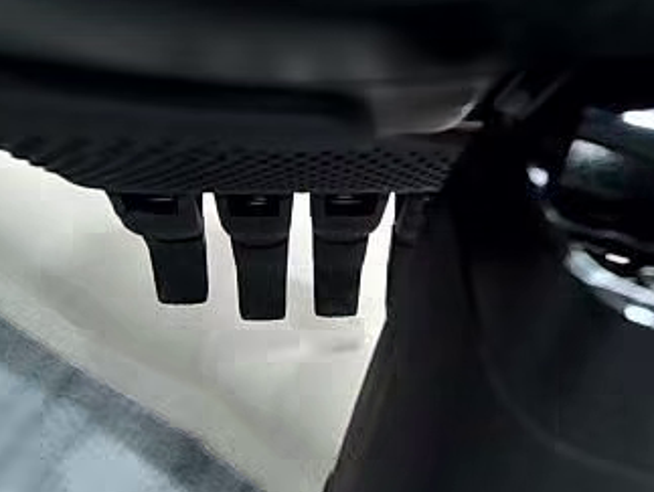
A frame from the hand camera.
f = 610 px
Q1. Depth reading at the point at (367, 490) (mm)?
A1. approx. 83 millimeters

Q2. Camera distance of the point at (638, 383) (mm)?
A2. approx. 57 millimeters

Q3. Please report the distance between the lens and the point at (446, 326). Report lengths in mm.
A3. approx. 70 millimeters

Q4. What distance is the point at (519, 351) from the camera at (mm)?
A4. approx. 63 millimeters

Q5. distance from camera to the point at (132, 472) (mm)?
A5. approx. 560 millimeters

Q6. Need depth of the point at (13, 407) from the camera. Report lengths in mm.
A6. approx. 559 millimeters

